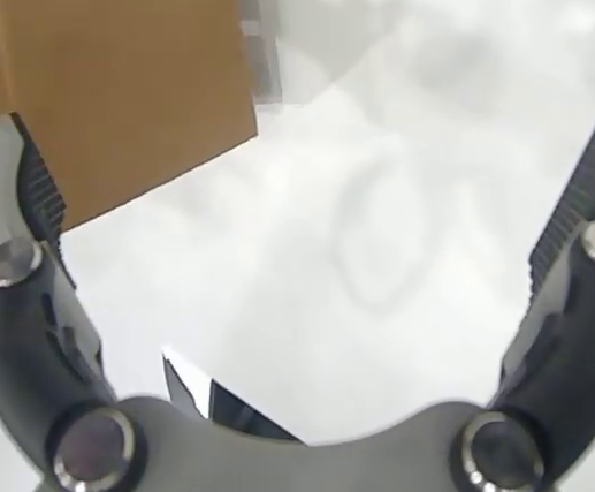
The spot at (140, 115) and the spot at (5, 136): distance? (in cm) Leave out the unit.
6.8

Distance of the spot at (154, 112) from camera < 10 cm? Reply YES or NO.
NO

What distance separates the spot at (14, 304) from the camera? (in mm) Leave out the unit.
81

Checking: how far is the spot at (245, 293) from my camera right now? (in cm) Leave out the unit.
28.1

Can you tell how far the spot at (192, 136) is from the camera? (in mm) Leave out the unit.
184

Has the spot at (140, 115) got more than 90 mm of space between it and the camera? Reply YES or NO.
YES

